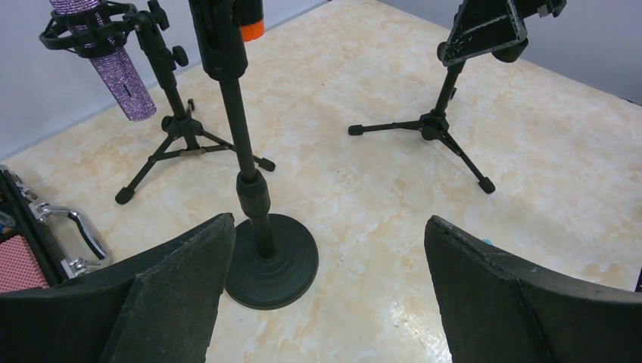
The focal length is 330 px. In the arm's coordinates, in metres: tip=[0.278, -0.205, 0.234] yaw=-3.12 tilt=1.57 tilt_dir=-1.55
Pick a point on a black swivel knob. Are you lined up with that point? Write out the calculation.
Black swivel knob: pixel (179, 53)
Going straight down, the gripper lands at: (326, 345)
Error right in the picture ≈ -0.157 m
Error up in the picture ≈ 0.248 m
Picture right, in the arm's axes = (cos(yaw), sin(yaw)) = (cos(-3.12), sin(-3.12)) = (-1.000, -0.022)
Picture up, in the arm's axes = (-sin(yaw), cos(yaw)) = (0.022, -1.000)
Move = error right × picture right + error up × picture up = -0.157 × (-1.000, -0.022) + 0.248 × (0.022, -1.000) = (0.162, -0.245) m
New position = tip + move = (0.278, -0.205) + (0.162, -0.245) = (0.440, -0.450) m
Length of the move = √(0.162² + (-0.245)²) = 0.294 m
Lined up (within 0.02 m)? 0.294 ≥ 0.02, so no
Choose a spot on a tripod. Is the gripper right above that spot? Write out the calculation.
Tripod: pixel (433, 125)
Going straight down, the gripper lands at: (326, 345)
Error right in the picture ≈ 0.152 m
Error up in the picture ≈ 0.277 m
Picture right, in the arm's axes = (cos(yaw), sin(yaw)) = (cos(-3.12), sin(-3.12)) = (-1.000, -0.022)
Picture up, in the arm's axes = (-sin(yaw), cos(yaw)) = (0.022, -1.000)
Move = error right × picture right + error up × picture up = 0.152 × (-1.000, -0.022) + 0.277 × (0.022, -1.000) = (-0.146, -0.280) m
New position = tip + move = (0.278, -0.205) + (-0.146, -0.280) = (0.132, -0.485) m
Length of the move = √((-0.146)² + (-0.280)²) = 0.316 m
Lined up (within 0.02 m)? 0.316 ≥ 0.02, so no
